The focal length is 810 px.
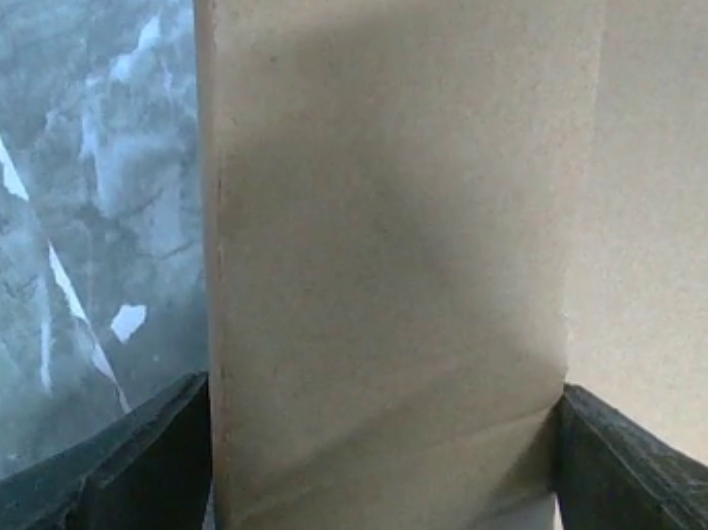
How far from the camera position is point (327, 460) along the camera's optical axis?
0.112 meters

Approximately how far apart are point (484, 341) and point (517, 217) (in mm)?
19

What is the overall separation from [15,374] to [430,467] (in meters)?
0.095

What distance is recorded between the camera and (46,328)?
173mm

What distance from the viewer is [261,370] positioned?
0.105 metres

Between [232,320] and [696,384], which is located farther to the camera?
[696,384]

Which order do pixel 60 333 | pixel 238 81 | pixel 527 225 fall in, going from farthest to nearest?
pixel 60 333, pixel 527 225, pixel 238 81

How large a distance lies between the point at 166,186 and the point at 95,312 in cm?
3.3

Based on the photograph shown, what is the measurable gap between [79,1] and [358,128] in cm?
10.5

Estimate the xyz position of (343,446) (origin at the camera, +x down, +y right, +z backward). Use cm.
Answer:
(2.5, -0.1, -11.2)

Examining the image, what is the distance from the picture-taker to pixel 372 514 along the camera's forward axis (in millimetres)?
117

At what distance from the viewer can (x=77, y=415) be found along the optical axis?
176 mm

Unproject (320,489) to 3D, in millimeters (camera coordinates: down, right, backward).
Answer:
(32, -5, -113)

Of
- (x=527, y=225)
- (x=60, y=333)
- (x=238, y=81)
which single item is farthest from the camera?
(x=60, y=333)

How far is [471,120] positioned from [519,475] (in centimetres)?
5.7

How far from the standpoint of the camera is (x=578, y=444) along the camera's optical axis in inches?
4.66

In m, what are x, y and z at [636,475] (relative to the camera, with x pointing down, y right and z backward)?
(0.026, 0.035, -0.096)

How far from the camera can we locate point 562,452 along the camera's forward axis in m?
0.126

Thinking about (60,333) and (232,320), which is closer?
(232,320)

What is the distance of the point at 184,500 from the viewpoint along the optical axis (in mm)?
124

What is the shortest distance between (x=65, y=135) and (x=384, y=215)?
97mm

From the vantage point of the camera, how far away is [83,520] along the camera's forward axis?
0.088 meters
